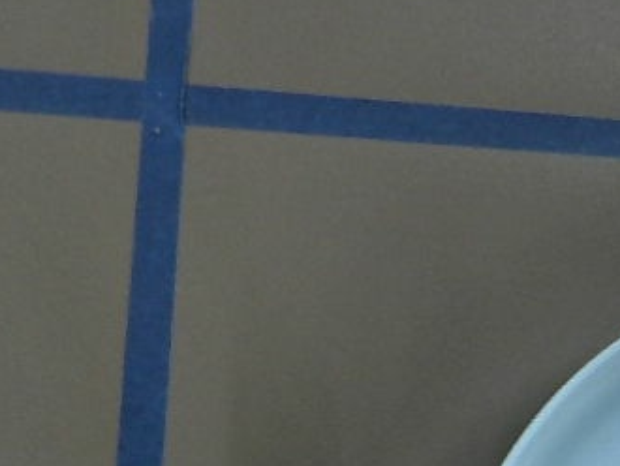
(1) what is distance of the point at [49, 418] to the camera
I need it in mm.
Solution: Approximately 183 mm
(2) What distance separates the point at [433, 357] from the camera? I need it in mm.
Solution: Approximately 195 mm
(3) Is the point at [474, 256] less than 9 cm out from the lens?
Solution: Nope
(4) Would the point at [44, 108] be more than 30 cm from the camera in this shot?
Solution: Nope
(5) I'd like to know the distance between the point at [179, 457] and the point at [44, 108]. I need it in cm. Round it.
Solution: Approximately 8 cm
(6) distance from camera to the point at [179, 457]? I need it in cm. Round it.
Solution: Approximately 18 cm
